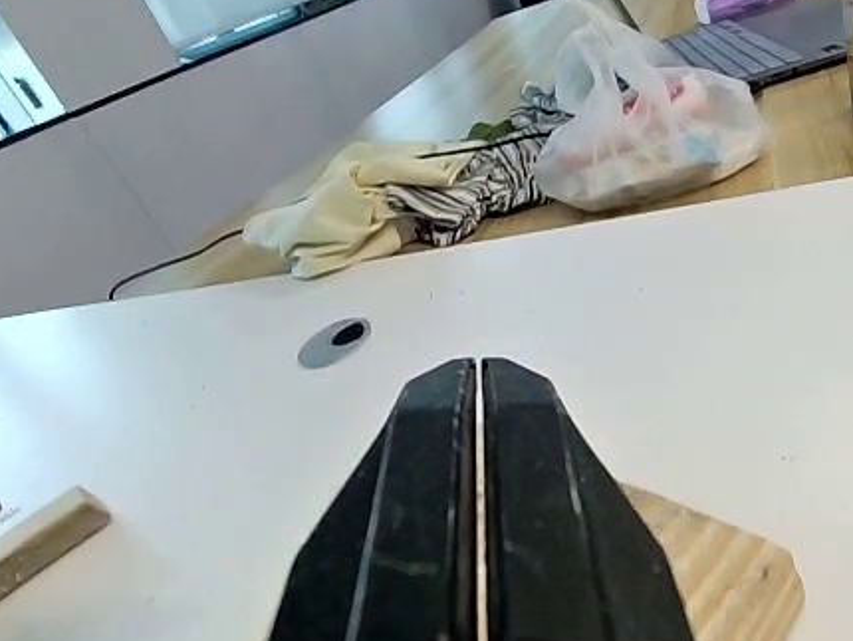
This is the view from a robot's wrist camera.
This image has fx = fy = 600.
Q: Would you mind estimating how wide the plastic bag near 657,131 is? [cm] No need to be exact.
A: 15 cm
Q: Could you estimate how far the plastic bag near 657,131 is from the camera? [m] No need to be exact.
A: 0.47 m
